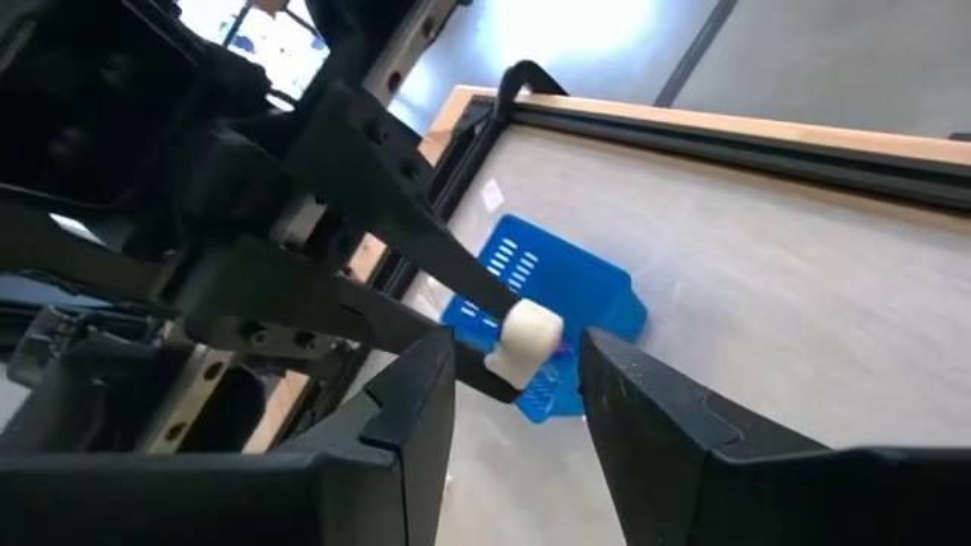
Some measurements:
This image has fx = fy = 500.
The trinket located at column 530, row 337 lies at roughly 111 mm from the camera.
